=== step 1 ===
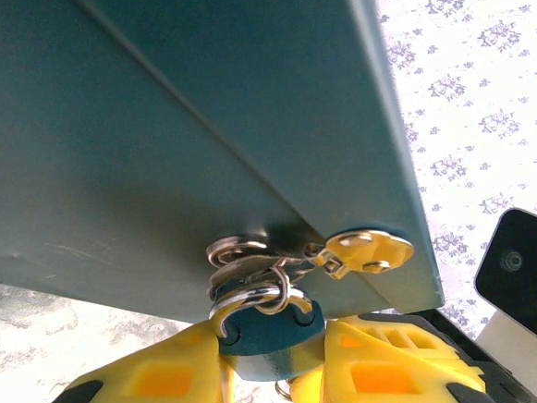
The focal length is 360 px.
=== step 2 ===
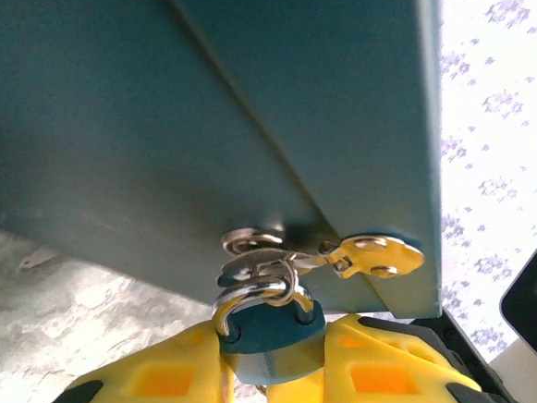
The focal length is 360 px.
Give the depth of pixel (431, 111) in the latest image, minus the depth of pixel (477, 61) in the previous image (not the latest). -0.463 m.
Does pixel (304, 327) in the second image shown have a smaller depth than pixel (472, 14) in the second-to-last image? Yes.
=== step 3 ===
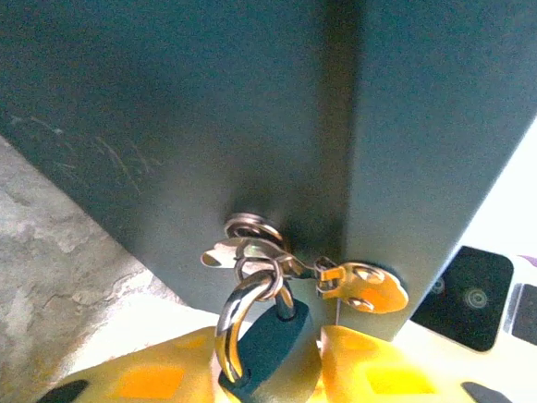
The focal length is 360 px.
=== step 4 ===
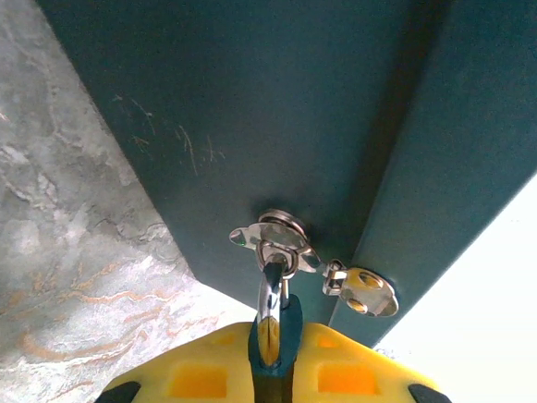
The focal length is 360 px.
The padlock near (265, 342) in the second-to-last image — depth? 0.078 m.
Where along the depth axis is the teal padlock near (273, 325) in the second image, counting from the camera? 0.078 m.
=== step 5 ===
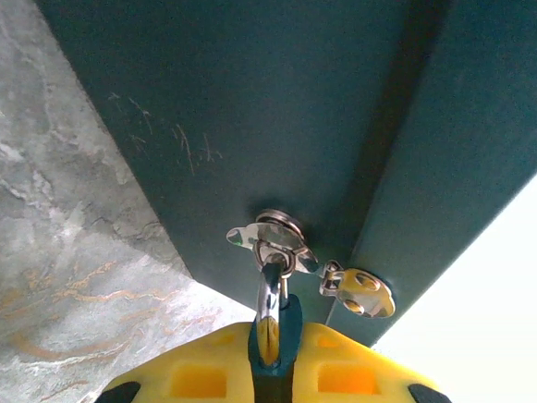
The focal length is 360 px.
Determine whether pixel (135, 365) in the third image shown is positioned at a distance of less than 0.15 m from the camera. Yes.
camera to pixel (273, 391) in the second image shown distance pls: 0.103 m.
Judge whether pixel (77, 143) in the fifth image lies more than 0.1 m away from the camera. No.
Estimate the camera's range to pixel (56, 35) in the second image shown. 0.035 m.
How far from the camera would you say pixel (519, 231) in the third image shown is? 0.525 m.
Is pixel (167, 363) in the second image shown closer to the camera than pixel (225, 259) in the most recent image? Yes.
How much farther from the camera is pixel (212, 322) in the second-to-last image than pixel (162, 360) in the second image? 0.131 m.
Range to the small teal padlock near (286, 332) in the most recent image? 0.079 m.
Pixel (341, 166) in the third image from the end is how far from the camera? 0.053 m.
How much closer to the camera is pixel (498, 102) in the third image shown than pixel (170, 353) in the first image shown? 0.033 m.
